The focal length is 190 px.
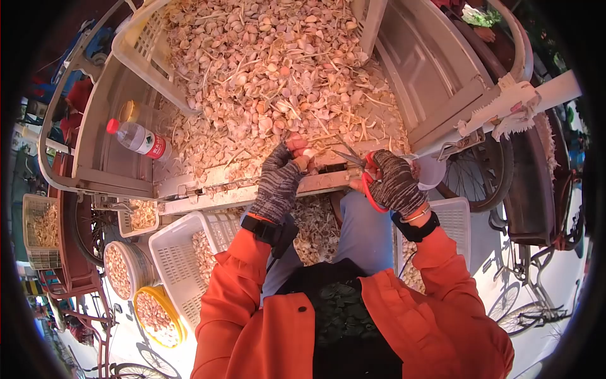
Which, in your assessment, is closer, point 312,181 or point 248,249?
point 248,249

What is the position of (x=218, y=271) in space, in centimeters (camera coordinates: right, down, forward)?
(-13.6, 12.5, 27.3)

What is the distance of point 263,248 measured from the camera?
312mm

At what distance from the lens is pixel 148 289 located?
590 mm

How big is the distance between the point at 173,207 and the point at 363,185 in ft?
1.627

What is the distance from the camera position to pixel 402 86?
40.8 centimetres

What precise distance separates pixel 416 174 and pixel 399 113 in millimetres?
582

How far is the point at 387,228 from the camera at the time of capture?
0.431m

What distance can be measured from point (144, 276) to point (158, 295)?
0.711 feet

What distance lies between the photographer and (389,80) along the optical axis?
0.434m

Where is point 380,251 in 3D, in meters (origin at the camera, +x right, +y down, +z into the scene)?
(0.185, 0.139, 0.423)

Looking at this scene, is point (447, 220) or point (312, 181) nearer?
point (312, 181)

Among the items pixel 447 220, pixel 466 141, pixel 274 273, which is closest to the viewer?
pixel 466 141

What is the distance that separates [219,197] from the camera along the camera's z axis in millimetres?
455

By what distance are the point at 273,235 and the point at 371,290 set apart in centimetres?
18.7

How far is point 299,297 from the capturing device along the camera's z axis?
0.920ft

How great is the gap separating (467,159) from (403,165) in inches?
25.63

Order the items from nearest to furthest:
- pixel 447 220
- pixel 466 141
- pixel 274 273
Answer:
pixel 466 141
pixel 274 273
pixel 447 220

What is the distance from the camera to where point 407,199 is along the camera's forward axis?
11.57 inches

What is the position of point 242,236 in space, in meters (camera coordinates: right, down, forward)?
(-0.100, 0.070, 0.305)

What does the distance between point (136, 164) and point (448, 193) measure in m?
1.354

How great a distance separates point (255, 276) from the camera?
11.31 inches
